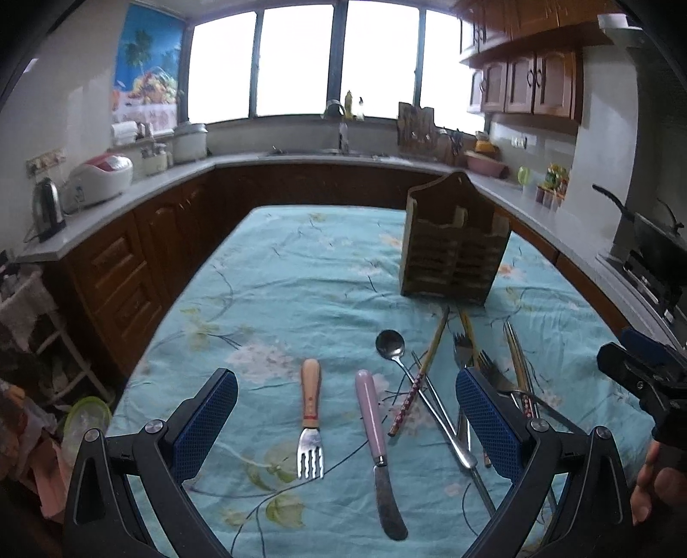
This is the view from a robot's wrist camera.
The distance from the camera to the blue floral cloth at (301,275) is 12.3 inches.
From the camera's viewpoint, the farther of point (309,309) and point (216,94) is point (216,94).
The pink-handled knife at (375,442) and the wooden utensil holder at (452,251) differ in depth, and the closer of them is the pink-handled knife.
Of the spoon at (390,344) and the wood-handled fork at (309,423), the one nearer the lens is the wood-handled fork.
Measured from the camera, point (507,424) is 2.5 inches away.
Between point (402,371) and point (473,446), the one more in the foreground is point (473,446).
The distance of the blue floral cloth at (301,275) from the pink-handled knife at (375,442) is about 8.2 inches.
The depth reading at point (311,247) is 14.8 inches.
